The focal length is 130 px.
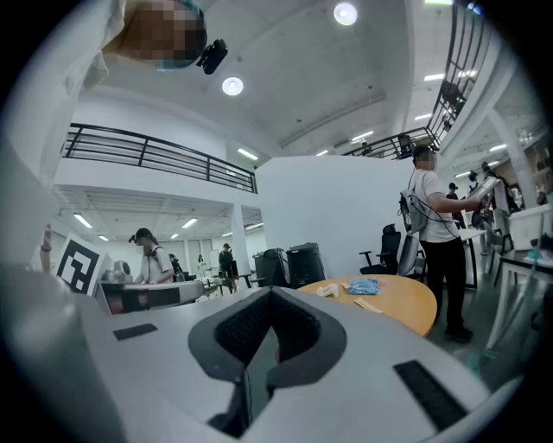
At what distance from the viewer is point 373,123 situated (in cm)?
435.8

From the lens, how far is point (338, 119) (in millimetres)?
4405

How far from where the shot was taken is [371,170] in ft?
7.139

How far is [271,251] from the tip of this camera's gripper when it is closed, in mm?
2098

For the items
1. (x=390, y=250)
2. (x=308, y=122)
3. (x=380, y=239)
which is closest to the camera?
(x=390, y=250)

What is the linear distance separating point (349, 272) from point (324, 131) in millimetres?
5916

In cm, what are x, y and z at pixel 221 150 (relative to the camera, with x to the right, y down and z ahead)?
(-151.5, -204.2, 326.2)

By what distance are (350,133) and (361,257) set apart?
6.113 metres

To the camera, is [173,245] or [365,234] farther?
[173,245]

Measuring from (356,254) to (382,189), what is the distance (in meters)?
1.367

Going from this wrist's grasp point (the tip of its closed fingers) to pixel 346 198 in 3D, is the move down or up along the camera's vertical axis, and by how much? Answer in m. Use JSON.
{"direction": "up", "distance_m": 0.537}

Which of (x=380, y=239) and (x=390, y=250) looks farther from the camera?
(x=380, y=239)

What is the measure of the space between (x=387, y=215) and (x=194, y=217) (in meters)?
4.555

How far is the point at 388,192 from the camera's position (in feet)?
6.615

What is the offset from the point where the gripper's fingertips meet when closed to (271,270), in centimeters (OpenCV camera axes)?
(-4.9, 70.3, 188.1)

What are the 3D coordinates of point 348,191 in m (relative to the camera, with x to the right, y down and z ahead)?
(1.491, -0.626, 2.417)

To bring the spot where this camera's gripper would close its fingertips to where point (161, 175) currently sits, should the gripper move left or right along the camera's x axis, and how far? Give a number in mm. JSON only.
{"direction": "left", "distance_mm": 1995}

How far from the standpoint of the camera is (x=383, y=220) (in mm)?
2057

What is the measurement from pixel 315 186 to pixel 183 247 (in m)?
6.015

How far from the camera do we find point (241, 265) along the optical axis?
2.776 metres

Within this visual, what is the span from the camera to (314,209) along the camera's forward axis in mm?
2769

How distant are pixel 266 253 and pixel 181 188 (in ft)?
6.517

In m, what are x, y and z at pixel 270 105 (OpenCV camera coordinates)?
(-0.190, -4.209, 3.757)

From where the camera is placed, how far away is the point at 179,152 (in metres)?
2.244

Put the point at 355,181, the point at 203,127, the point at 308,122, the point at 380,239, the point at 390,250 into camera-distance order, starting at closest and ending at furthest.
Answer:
the point at 390,250 < the point at 380,239 < the point at 355,181 < the point at 203,127 < the point at 308,122

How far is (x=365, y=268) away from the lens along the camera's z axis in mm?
1964
